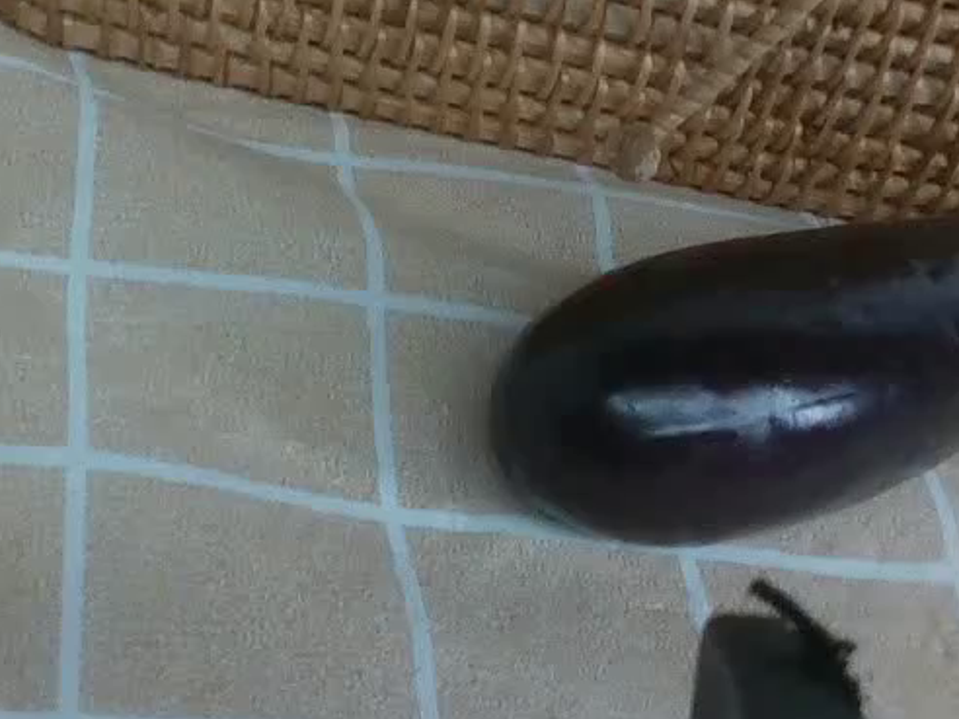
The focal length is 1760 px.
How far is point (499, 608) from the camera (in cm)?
26.5
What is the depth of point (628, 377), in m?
0.252
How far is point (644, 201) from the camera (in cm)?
33.7
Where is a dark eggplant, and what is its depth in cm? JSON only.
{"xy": [761, 375], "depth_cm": 25.8}
